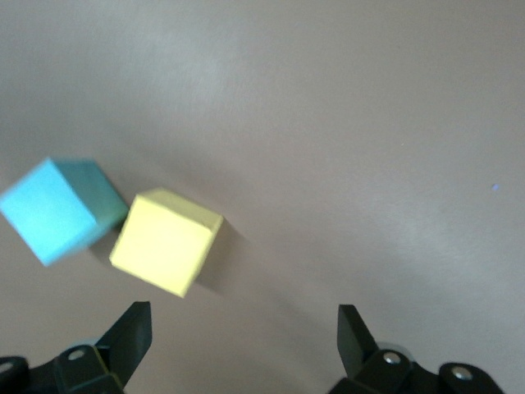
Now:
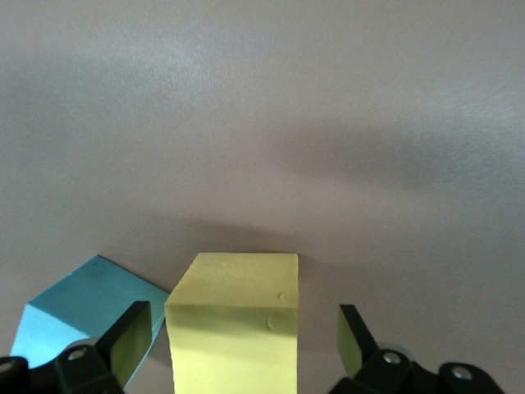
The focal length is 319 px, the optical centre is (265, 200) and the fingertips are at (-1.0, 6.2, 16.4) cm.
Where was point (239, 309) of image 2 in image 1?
[178, 217]
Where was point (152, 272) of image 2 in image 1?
[124, 189]
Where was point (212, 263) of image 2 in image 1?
[169, 196]
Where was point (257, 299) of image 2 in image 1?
[190, 218]
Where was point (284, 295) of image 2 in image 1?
[206, 223]
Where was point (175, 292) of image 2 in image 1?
[143, 197]
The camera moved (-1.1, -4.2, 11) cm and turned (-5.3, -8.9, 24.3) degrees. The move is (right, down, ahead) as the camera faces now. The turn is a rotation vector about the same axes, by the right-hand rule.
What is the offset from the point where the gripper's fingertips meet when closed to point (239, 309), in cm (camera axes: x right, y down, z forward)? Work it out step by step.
In image 1: (178, 217)
Lens distortion: small
With the camera's turn undone = (178, 217) rotated by (5.3, 8.9, -24.3) degrees = (236, 211)
Disparity in y = 211 - 309 = -98 px
Pixels from centre = 211 - 200 = 11 px
Depth = (focal length · move down - pixels from centre · move ahead) / disparity = (319 · (-4.2) - 11 · 11) / (-98) = (-1339.8 - 121) / (-98) = -1460.8 / (-98) = 14.9 cm
Right of the camera = (x - centre x) · depth / focal length = (239 - 265) · 14.9 / 319 = -1.2 cm
Down from the camera = (y - centre y) · depth / focal length = (309 - 200) · 14.9 / 319 = 5.1 cm
From the fingertips = (right, down, depth) - fingertips = (-1.2, 5.1, 14.9) - (-1.0, 6.2, 16.4) = (-0.2, -1.1, -1.5) cm
Between the fingers? maybe
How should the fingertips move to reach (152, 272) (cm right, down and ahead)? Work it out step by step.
In image 1: (124, 189)
Lens distortion: small
With the camera's turn undone = (124, 189) rotated by (5.3, 8.9, -24.3) degrees = (180, 208)
Disparity in y = 208 - 272 = -64 px
Pixels from centre = 208 - 200 = 8 px
Depth = (focal length · move down - pixels from centre · move ahead) / disparity = (319 · (-4.2) - 8 · 11) / (-64) = (-1339.8 - 88) / (-64) = -1427.8 / (-64) = 22.3 cm
Right of the camera = (x - centre x) · depth / focal length = (152 - 265) · 22.3 / 319 = -7.9 cm
Down from the camera = (y - centre y) · depth / focal length = (272 - 200) · 22.3 / 319 = 5.0 cm
From the fingertips = (right, down, depth) - fingertips = (-7.9, 5.0, 22.3) - (-1.0, 6.2, 16.4) = (-6.9, -1.2, 5.9) cm
Between the fingers? no
